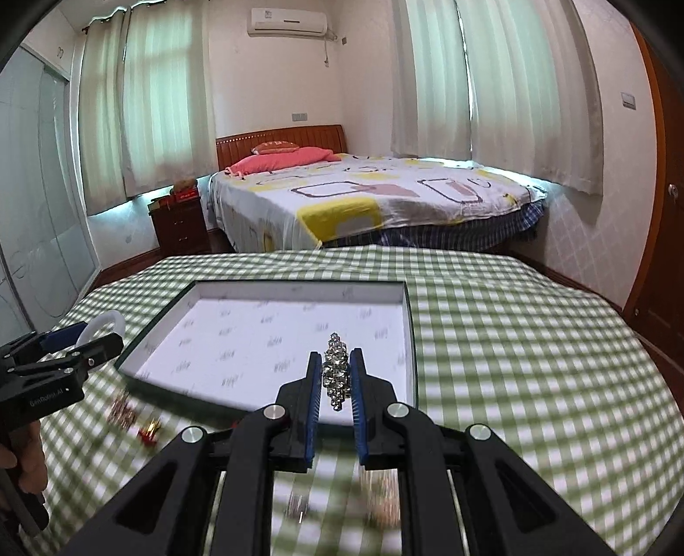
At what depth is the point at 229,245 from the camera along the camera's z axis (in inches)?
86.50

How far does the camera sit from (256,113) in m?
2.213

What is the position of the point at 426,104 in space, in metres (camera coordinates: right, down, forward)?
(0.619, -1.275, 1.589)

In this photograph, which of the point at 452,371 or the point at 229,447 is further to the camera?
the point at 452,371

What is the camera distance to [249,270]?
19.17 inches

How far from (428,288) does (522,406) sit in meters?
0.223

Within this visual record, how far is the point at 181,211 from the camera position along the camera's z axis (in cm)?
186.5

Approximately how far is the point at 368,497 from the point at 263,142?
2.568m

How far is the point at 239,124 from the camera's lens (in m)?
2.168

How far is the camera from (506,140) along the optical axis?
3.988 ft

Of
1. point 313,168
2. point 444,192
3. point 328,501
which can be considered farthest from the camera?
point 313,168

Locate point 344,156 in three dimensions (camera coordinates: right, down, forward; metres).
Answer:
(0.031, -1.224, 2.504)

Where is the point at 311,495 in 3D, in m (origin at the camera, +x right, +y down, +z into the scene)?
(-0.021, 0.159, 0.148)

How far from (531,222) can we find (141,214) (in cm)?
296.8

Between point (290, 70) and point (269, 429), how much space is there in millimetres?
3119

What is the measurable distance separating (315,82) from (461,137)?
182.3 cm

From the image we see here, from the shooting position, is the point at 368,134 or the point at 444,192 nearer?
the point at 444,192

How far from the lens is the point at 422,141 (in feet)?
5.779

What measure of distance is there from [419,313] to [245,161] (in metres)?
2.201

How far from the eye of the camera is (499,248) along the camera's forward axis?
110.7cm

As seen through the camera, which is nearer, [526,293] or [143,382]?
[143,382]

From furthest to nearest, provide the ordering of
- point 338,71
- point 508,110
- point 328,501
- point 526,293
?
1. point 338,71
2. point 508,110
3. point 526,293
4. point 328,501

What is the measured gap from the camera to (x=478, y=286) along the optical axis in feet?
1.246
